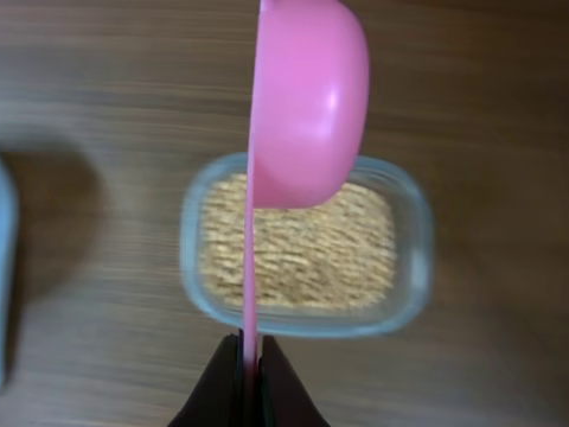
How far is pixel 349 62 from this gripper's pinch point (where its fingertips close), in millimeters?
81

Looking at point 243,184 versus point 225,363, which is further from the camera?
point 243,184

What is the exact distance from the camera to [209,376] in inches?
2.74

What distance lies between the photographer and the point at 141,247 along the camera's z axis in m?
0.318

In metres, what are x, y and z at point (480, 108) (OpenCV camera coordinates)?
(0.168, -0.091, 0.346)

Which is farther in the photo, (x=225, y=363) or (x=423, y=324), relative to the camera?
(x=423, y=324)

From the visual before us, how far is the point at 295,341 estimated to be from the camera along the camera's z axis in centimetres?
31.7

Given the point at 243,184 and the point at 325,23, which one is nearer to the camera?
the point at 325,23

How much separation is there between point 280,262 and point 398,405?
6.29 inches

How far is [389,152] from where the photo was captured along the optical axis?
0.338 meters

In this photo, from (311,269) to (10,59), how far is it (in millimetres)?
329

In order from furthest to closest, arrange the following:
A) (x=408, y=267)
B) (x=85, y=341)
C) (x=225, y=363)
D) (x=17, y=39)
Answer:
(x=17, y=39) > (x=85, y=341) > (x=408, y=267) > (x=225, y=363)

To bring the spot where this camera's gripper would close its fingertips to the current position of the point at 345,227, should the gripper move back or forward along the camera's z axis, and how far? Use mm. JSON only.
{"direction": "forward", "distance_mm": 193}

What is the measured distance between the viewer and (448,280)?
1.079 feet

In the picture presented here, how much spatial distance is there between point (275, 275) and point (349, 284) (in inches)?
2.20

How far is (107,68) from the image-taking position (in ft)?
1.091

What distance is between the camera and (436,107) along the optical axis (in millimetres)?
344

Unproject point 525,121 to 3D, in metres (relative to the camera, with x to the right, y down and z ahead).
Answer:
(0.206, -0.079, 0.347)

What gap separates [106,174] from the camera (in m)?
0.323

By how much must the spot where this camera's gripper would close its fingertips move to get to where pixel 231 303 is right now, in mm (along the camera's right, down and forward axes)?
(-27, 25, 159)

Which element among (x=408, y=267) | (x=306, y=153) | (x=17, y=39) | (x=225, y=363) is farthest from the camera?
(x=17, y=39)

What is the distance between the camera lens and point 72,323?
0.309m

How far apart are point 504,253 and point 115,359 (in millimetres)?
335

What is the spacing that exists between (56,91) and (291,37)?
31.0 cm

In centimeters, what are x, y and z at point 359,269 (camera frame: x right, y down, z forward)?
(5.4, 4.1, 28.6)

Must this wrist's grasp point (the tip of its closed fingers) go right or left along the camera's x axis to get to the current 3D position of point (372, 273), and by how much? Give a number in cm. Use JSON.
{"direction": "right", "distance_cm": 7.2}

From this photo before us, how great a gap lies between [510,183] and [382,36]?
0.551 ft
